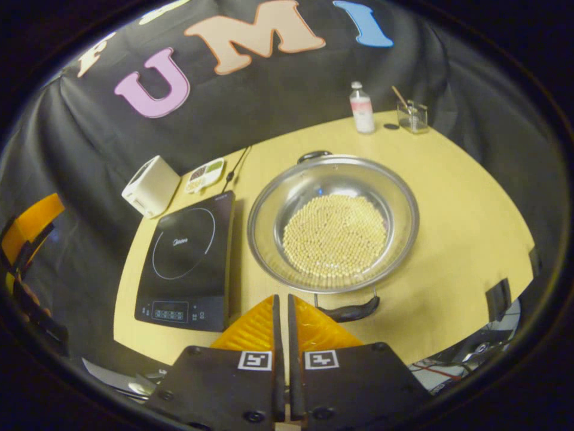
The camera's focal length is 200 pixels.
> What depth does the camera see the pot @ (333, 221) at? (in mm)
349 millimetres
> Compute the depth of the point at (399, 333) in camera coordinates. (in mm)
187 millimetres
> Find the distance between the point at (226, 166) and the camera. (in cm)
64.6 centimetres
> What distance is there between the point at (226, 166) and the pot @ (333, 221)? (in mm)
476 millimetres
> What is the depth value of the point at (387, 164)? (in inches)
15.7 inches
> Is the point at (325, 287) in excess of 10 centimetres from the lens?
yep
